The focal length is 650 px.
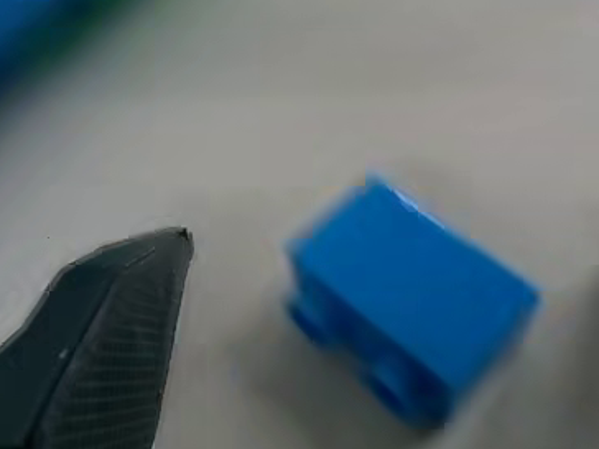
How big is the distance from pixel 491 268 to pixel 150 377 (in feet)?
0.167

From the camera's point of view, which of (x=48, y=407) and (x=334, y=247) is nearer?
(x=48, y=407)

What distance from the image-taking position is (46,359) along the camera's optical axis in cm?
6.5

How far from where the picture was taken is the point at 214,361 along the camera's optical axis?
0.366 ft

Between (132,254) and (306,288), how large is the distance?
0.030 m

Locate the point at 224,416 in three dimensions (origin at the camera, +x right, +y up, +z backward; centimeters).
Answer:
(-1.2, -3.1, -10.6)

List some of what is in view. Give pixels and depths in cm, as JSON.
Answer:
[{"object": "blue block", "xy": [405, 298], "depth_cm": 9.6}]

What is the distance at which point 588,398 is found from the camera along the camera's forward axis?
0.323 ft

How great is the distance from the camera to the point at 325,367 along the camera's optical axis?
0.357ft

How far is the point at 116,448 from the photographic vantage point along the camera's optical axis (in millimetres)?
74

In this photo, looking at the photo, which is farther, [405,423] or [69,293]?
[405,423]

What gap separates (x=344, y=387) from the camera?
0.349ft

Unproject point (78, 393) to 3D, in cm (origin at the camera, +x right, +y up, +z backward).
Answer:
(-2.1, -1.7, -6.6)

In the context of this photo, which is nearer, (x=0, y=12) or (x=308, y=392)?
(x=308, y=392)

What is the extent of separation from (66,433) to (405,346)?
0.152ft

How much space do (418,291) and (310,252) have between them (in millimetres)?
18

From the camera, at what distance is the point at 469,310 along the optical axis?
9.3 cm

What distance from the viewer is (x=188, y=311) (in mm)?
117
